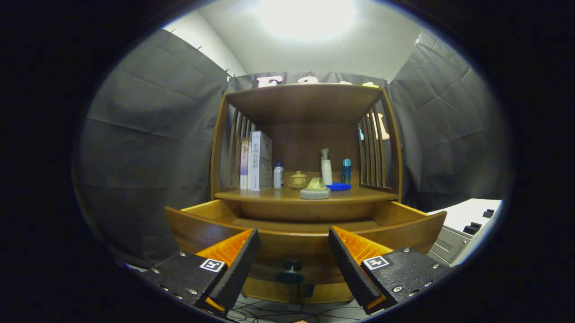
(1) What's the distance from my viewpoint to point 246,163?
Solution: 0.561 m
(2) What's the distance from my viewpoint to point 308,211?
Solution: 0.475 m
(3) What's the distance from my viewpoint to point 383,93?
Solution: 0.350 m
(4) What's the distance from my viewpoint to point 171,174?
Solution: 0.699 m
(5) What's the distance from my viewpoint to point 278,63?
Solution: 2.080 m
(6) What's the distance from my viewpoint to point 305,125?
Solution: 0.728 m
